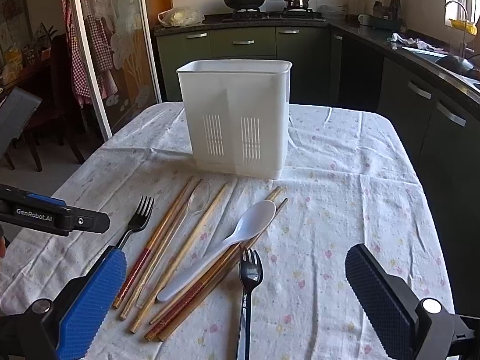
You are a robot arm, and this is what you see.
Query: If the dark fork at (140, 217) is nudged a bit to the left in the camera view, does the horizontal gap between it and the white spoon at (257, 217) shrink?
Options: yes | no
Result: no
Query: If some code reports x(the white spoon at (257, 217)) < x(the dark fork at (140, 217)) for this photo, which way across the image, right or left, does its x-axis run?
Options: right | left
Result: left
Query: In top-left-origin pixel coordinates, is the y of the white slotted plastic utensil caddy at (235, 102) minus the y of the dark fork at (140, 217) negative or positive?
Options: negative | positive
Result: negative
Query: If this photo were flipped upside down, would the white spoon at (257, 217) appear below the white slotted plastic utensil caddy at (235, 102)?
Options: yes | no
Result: no
